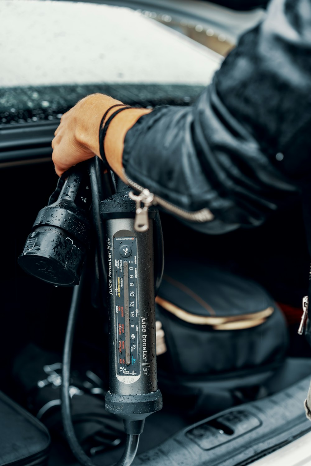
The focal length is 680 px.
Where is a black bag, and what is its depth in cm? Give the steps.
Pixel: (216, 336)
Edge pixels: (194, 259), (234, 403)
Apparent span = √((234 − 194)² + (403 − 259)²) = 149 px
True span ≈ 25.8 cm
Distance from the camera = focal length × true span ÷ apparent span = 680 × 25.8 ÷ 149 = 117.7 cm
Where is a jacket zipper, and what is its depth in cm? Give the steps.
Pixel: (162, 203)
Edge pixels: (129, 197), (211, 219)
Apparent span = √((211 − 129)² + (219 − 197)²) = 85 px
True span ≈ 8.6 cm
Distance from the camera = focal length × true span ÷ apparent span = 680 × 8.6 ÷ 85 = 68.8 cm
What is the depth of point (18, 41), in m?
1.16
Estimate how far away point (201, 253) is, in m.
1.44
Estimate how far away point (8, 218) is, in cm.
103.5
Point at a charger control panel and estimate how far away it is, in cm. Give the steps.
Pixel: (126, 307)
Edge pixels: (122, 237), (129, 383)
Apparent span = √((129 − 122)² + (383 − 237)²) = 146 px
True span ≈ 17.0 cm
Distance from the camera = focal length × true span ÷ apparent span = 680 × 17.0 ÷ 146 = 79.2 cm
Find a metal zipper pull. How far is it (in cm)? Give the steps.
Pixel: (142, 210)
Edge pixels: (141, 231), (143, 189)
Apparent span = √((143 − 141)² + (231 − 189)²) = 42 px
True span ≈ 4.3 cm
Distance from the camera = focal length × true span ÷ apparent span = 680 × 4.3 ÷ 42 = 69.6 cm
